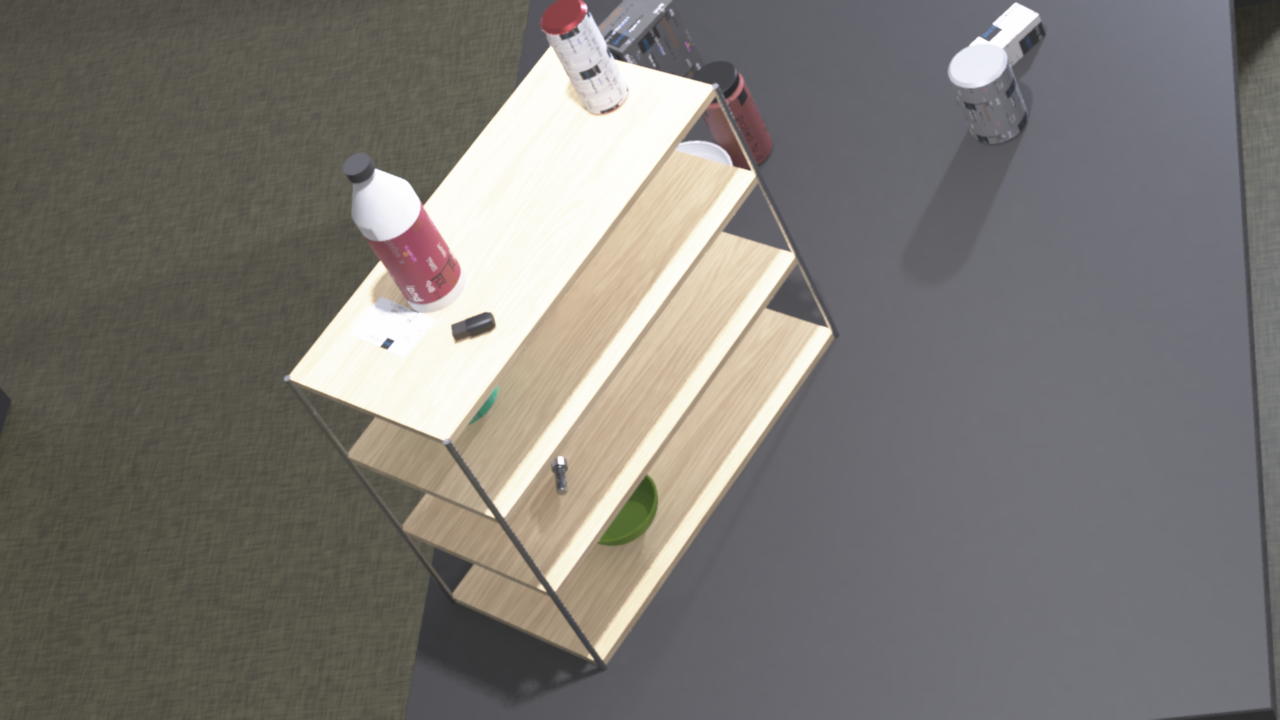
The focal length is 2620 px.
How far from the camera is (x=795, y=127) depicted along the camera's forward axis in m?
3.384

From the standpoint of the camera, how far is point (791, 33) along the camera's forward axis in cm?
349.8

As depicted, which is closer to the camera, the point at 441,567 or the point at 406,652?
the point at 441,567

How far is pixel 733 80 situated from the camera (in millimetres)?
3269

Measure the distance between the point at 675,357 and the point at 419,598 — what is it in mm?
1346

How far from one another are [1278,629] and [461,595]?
1.224 meters

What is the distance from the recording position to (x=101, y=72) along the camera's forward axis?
17.801 ft

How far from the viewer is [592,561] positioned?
119.78 inches

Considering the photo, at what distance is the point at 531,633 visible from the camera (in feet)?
9.885

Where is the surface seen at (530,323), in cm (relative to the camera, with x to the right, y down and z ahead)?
(-11.3, -3.8, 270.0)

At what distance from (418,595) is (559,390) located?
1.467m

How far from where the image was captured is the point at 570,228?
2.766 metres

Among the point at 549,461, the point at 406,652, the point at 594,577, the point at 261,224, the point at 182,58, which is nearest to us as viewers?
the point at 549,461

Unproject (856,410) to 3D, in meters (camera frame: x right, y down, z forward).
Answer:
(0.253, 0.059, 3.054)

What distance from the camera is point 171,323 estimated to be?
15.937 feet

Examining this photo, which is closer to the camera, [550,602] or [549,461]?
[549,461]

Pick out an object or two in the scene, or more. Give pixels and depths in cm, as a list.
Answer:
- can [584, 56]: 279.0 cm

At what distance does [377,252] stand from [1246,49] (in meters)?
2.091
